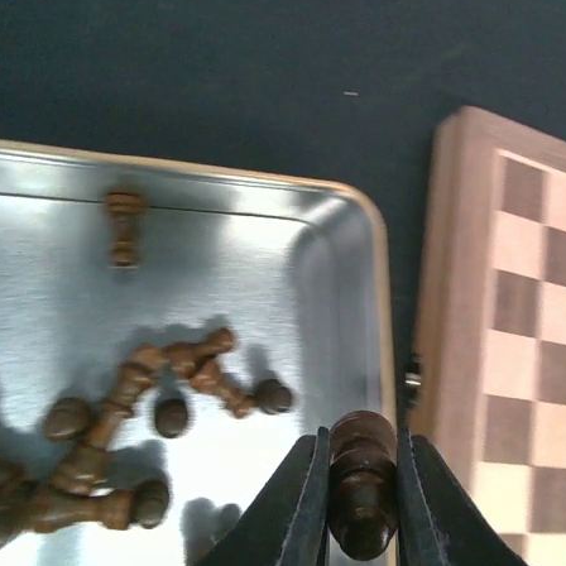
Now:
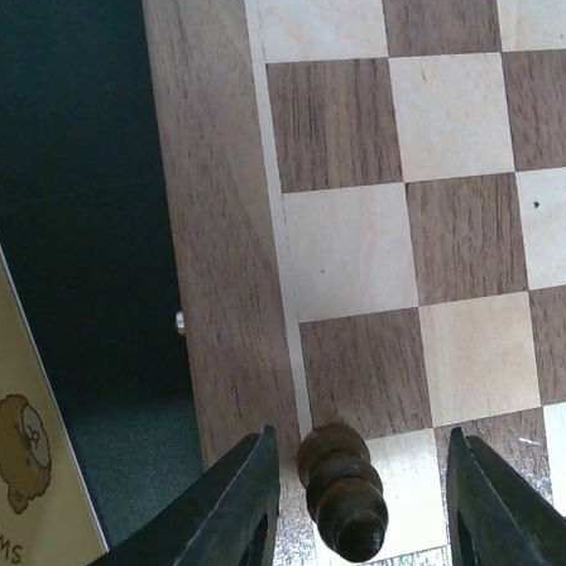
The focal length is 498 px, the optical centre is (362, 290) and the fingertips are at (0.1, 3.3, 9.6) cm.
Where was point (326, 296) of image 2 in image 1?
[499, 384]
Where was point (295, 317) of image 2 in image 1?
[486, 391]
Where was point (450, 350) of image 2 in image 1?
[544, 427]
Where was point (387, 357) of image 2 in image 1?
[519, 423]
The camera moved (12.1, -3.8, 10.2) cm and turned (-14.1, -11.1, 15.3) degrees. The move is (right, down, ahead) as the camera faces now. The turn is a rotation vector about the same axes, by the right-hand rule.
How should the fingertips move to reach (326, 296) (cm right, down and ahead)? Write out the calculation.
Match in image 1: (499, 384)
Lens distortion: small
Corrected for the turn = (499, 384) rotated by (14.1, 11.1, -15.3) degrees = (613, 208)
Disparity in x = 613 − 326 = 287 px
Pixels from centre = 613 − 362 = 251 px
Depth = (focal length × move right − pixels from centre × move ahead) / disparity = (498 × 12.1 − 251 × 10.2) / 287 = (6025.8 − 2560.2) / 287 = 3465.6 / 287 = 12.1 cm
Right of the camera = (x − centre x) × depth / focal length = (326 − 362) × 12.1 / 498 = -0.9 cm
Down from the camera = (y − centre y) × depth / focal length = (296 − 290) × 12.1 / 498 = 0.1 cm
From the fingertips = (right, down, depth) − fingertips = (-0.9, 0.1, 12.1) − (0.1, 3.3, 9.6) = (-1.0, -3.2, 2.5) cm
Between the fingers? no
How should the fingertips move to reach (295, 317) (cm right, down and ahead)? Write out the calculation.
Match in image 1: (486, 391)
Lens distortion: small
Corrected for the turn = (486, 391) rotated by (14.1, 11.1, -15.3) degrees = (600, 219)
Disparity in x = 600 − 295 = 305 px
Pixels from centre = 600 − 362 = 238 px
Depth = (focal length × move right − pixels from centre × move ahead) / disparity = (498 × 12.1 − 238 × 10.2) / 305 = (6025.8 − 2427.6) / 305 = 3598.2 / 305 = 11.8 cm
Right of the camera = (x − centre x) × depth / focal length = (295 − 362) × 11.8 / 498 = -1.6 cm
Down from the camera = (y − centre y) × depth / focal length = (317 − 290) × 11.8 / 498 = 0.6 cm
From the fingertips = (right, down, depth) − fingertips = (-1.6, 0.6, 11.8) − (0.1, 3.3, 9.6) = (-1.7, -2.7, 2.2) cm
Between the fingers? no
